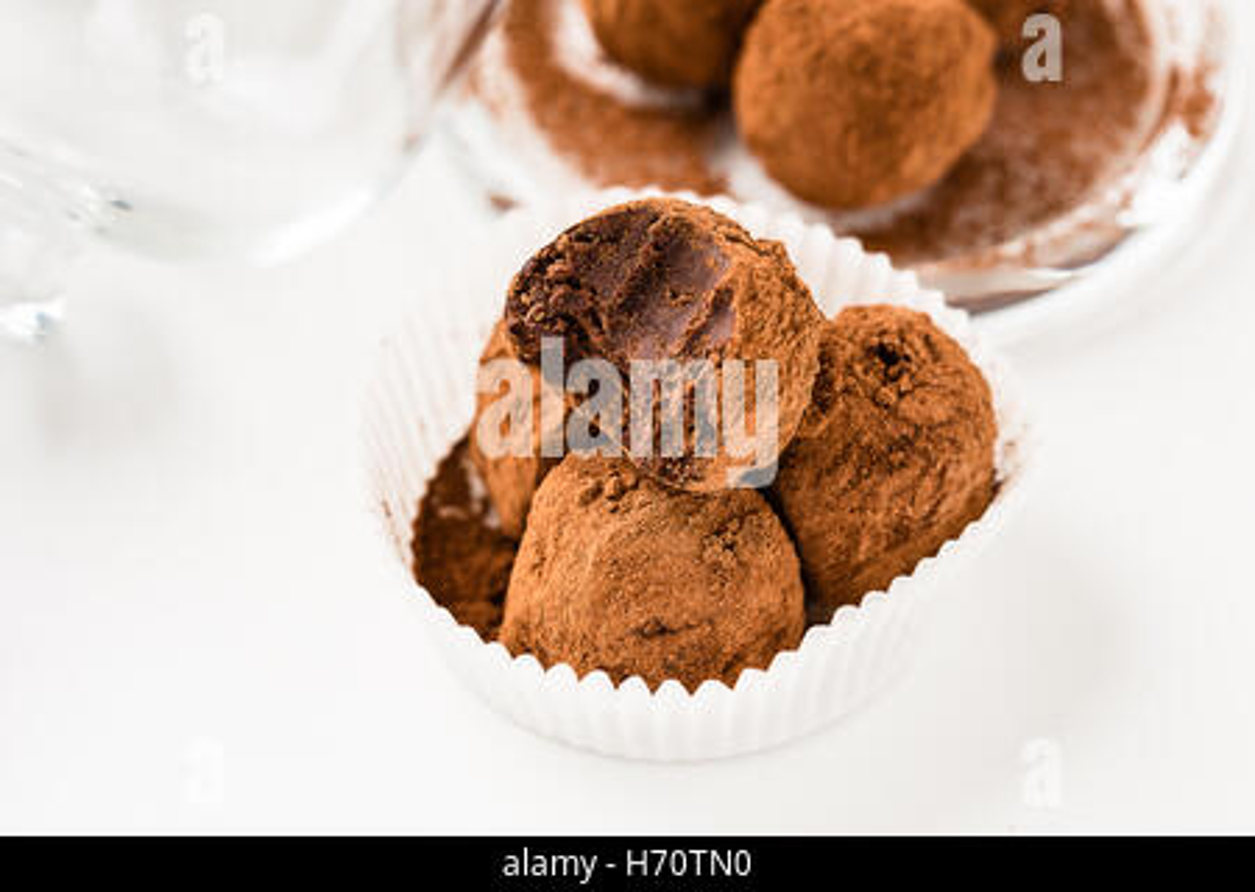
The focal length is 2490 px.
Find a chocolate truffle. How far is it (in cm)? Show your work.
Position in the image: (676, 321)
Edge pixels: (548, 246), (807, 400)
Size in pixels = √((807 - 548)² + (400 - 246)²) = 301 px
Real size ≈ 2.9 cm
Depth = focal length · real size / size in pixels = 2490 · 2.9 / 301 = 24.0 cm
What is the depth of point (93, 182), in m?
0.289
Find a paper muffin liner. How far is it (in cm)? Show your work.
Position in the image: (631, 709)
Edge pixels: (380, 374), (916, 636)
Size in pixels = √((916 - 380)² + (636 - 374)²) = 597 px
Real size ≈ 6.4 cm
Depth = focal length · real size / size in pixels = 2490 · 6.4 / 597 = 26.7 cm
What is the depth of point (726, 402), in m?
0.236
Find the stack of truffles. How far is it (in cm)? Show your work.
Position in the image: (684, 500)
Edge pixels: (416, 528), (985, 383)
Size in pixels = √((985 - 416)² + (528 - 383)²) = 587 px
Real size ≈ 5.9 cm
Depth = focal length · real size / size in pixels = 2490 · 5.9 / 587 = 25.0 cm
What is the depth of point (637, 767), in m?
0.272
